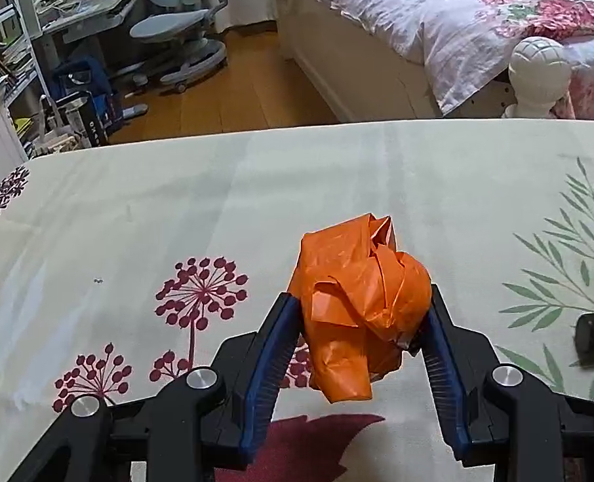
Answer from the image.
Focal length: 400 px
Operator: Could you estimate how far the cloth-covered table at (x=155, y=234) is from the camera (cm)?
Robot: 27.0 cm
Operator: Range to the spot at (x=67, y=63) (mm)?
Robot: 1555 mm
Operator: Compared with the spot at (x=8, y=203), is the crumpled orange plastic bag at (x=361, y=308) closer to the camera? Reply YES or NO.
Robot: YES
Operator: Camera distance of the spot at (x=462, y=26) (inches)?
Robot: 20.4 in
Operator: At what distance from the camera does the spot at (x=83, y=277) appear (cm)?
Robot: 25.0 cm
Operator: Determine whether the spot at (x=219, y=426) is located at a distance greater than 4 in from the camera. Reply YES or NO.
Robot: NO
